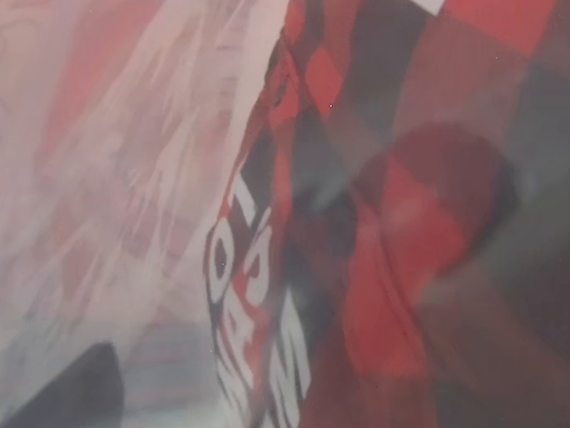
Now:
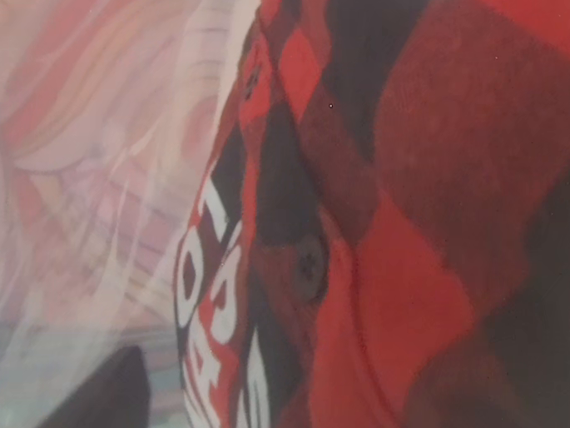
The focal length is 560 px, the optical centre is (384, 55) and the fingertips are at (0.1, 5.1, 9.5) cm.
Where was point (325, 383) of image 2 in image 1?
[358, 309]
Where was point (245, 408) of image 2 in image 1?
[279, 355]
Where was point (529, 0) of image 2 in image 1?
[484, 11]
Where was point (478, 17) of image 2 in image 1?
[456, 29]
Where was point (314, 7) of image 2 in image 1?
[336, 30]
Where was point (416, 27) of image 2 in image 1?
[419, 40]
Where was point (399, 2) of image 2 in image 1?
[406, 23]
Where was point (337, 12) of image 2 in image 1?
[358, 34]
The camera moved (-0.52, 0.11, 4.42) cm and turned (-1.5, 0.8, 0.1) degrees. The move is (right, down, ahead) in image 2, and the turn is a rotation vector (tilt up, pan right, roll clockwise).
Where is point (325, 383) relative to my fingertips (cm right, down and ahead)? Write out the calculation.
In image 1: (358, 309)
Lens distortion: small
With the camera's turn undone = (358, 309) rotated by (1.5, -0.8, -0.1) degrees = (351, 292)
Disparity in y = 292 - 383 = -91 px
Pixels from centre = 292 - 55 = 237 px
Depth = (focal length * move down - pixels from centre * move ahead) / disparity = (560 * 0.11 - 237 * 4.42) / (-91) = (61.6 - 1047.54) / (-91) = -985.94 / (-91) = 10.8 cm
Right of the camera ~ -1.1 cm
Down from the camera ~ 5.8 cm
Offset = (right, down, depth) - fingertips = (-1.1, 5.8, 10.8) - (0.1, 5.1, 9.5) = (-1.2, 0.7, 1.3) cm
Would closing now pinch that exact spot? maybe
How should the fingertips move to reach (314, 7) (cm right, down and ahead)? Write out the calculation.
In image 1: (336, 30)
Lens distortion: small, but non-square pixels can throw off triangulation
Estimated depth ~ 15.4 cm
Right of the camera = (x - centre x) * depth / focal length = (314 - 384) * 15.4 / 560 = -1.9 cm
Down from the camera = (y - centre y) * depth / focal length = (7 - 55) * 15.4 / 560 = -1.3 cm
Offset = (right, down, depth) - fingertips = (-1.9, -1.3, 15.4) - (0.1, 5.1, 9.5) = (-2.0, -6.4, 5.9) cm
Would closing now pinch that exact spot? no
